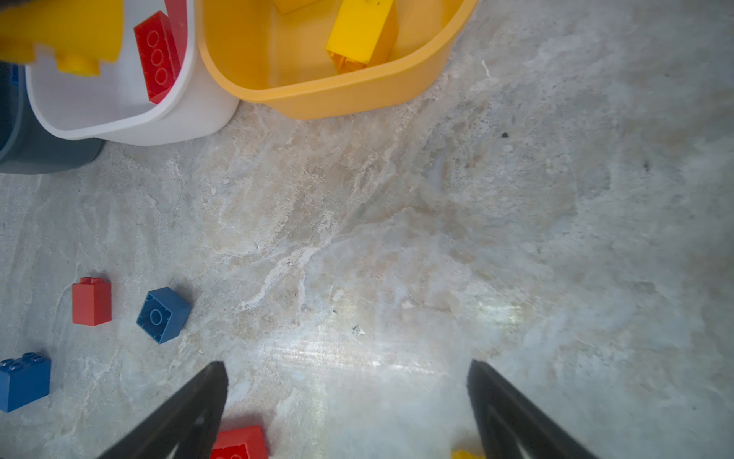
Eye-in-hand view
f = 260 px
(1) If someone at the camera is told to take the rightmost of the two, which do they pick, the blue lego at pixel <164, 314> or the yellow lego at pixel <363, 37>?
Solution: the yellow lego
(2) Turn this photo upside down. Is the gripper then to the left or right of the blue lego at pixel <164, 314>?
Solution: left
